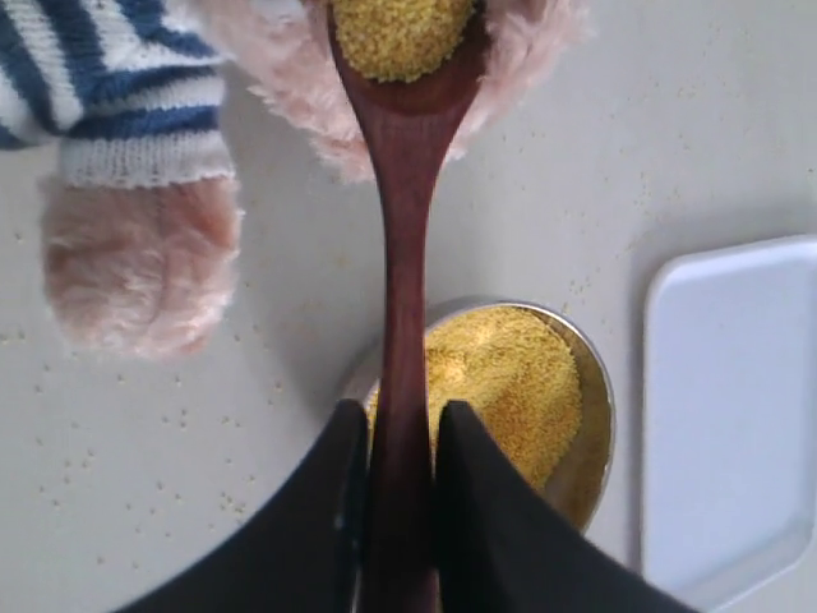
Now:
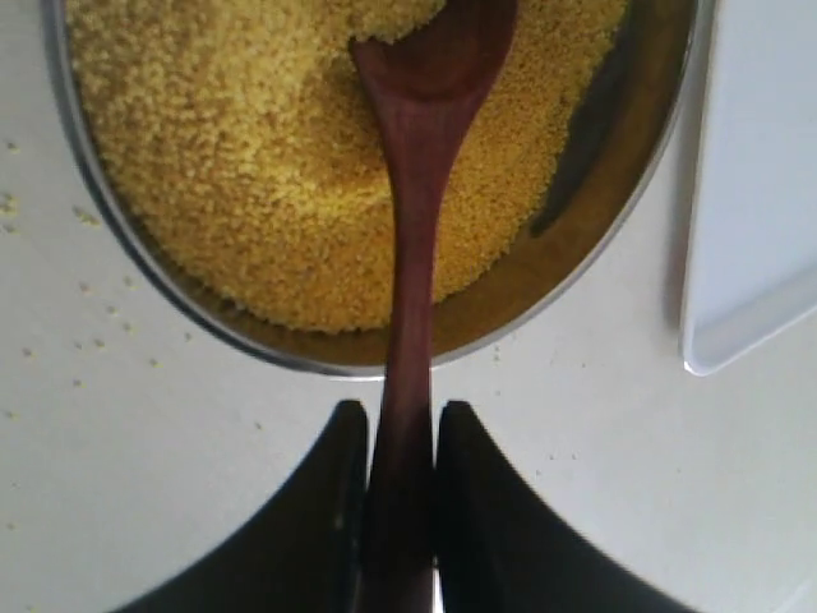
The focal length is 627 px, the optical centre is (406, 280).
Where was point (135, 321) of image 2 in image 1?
hidden
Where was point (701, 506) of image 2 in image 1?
out of view
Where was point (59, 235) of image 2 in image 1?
hidden
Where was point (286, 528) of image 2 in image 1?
on the gripper
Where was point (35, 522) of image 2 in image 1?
out of view
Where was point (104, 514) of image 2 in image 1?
out of view
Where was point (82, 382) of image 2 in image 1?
out of view
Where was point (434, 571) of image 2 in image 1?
moved
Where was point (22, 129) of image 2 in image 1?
[260, 473]
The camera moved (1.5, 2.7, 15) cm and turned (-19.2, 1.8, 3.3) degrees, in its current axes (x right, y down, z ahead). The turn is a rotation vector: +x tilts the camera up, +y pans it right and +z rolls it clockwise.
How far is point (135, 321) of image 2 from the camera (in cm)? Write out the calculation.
Match in image 1: hidden, so can't triangulate
Estimated depth ~ 17.5 cm
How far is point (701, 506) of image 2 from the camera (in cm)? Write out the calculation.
Match in image 1: out of view, so can't triangulate
Estimated depth ~ 42.4 cm
